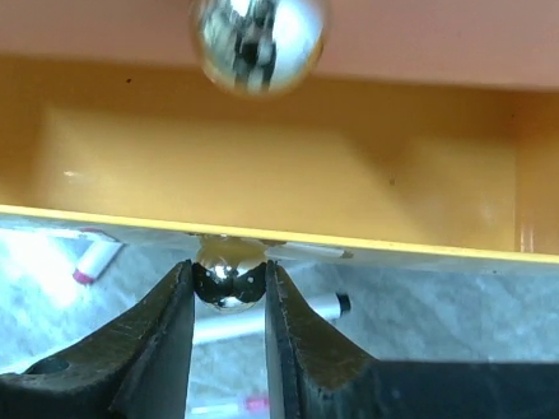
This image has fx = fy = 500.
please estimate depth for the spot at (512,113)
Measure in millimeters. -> 263
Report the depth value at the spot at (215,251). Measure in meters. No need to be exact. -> 0.14
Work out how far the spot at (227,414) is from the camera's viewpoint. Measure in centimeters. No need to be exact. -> 27
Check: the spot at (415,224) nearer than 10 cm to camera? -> No.
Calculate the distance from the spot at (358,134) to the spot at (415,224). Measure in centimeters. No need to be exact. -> 5
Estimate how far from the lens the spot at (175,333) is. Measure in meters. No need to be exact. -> 0.09
